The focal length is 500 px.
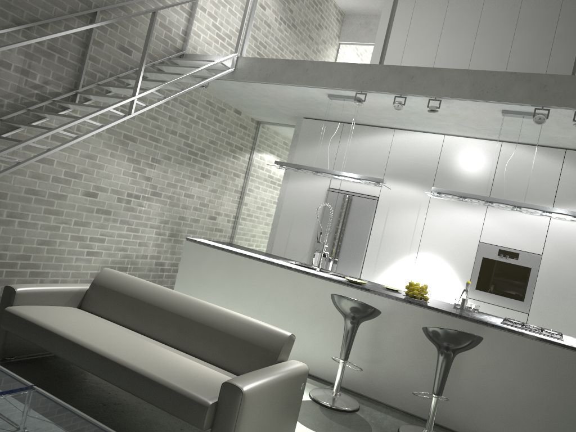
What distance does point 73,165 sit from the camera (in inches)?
220

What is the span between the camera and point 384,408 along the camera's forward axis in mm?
4440

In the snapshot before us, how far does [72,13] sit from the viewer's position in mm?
5149

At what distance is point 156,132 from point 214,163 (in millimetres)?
1373

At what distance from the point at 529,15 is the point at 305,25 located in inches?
150

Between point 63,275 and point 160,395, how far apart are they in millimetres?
3574

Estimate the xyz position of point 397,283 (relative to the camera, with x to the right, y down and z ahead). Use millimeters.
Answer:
(1435, 877, 6509)

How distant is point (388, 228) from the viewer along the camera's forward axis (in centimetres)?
665

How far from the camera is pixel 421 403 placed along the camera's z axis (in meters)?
4.39

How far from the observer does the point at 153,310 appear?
3.69 meters

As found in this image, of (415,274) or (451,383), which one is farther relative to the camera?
(415,274)

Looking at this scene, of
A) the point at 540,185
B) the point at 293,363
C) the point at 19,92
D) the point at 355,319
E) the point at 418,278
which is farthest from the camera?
the point at 418,278

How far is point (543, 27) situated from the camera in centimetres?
805

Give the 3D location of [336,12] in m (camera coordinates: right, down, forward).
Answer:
(1.00, -4.19, 10.28)

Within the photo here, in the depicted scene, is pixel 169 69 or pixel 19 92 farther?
pixel 169 69

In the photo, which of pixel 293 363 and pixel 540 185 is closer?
pixel 293 363

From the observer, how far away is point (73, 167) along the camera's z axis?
5.59m

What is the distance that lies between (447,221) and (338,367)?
2831mm

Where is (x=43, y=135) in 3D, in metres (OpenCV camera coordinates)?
(-2.06, -0.67, 4.19)

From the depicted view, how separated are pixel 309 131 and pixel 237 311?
3.15 metres

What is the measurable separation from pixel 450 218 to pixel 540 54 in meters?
3.74

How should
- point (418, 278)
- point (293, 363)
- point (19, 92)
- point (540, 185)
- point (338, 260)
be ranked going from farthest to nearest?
point (338, 260) → point (418, 278) → point (540, 185) → point (19, 92) → point (293, 363)

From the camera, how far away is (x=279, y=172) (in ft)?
27.1
